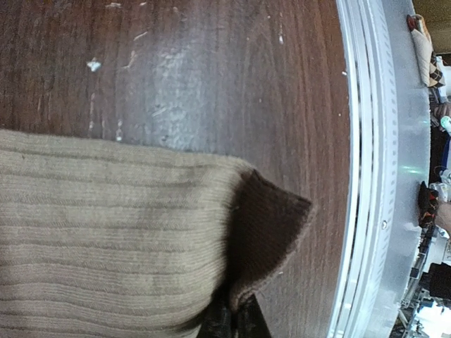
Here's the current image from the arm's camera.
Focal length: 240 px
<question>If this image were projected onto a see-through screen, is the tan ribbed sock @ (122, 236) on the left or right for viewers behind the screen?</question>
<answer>right</answer>
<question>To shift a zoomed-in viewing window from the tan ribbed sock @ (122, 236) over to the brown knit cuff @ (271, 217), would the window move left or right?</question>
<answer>right</answer>
